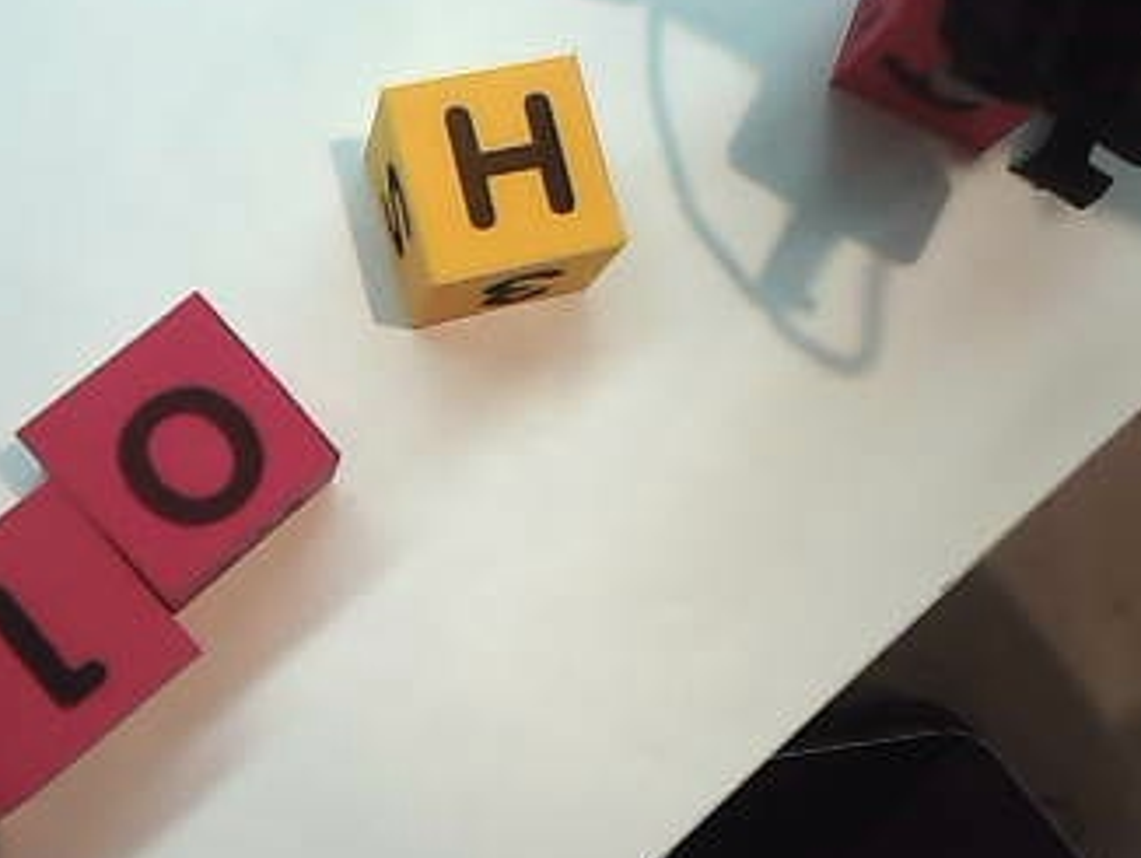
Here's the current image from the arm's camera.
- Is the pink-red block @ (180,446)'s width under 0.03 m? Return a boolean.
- false
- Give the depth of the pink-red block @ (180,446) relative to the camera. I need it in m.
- 0.357 m
